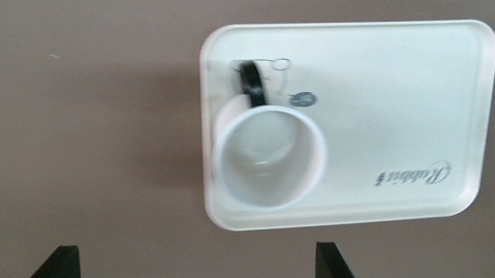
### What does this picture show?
It shows a view from above of a white cup on a white tray with printed decoration, on a brownish surface, with dark gripper tips at the bottom edge.

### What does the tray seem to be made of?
Probably smooth plastic

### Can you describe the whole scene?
A white cup sits near one end of a white rectangular tray with rounded corners, and a dark object is right beside the cup. The tray has small printed drawings and the word "Rabbit", which appears upside down, and it rests on a plain brownish surface. Two dark gripper tips show at the bottom edge of the picture.

### Find: distance between gripper tips and the small white mug at (268,156). A rough figure will do.
Estimated at 10 in.

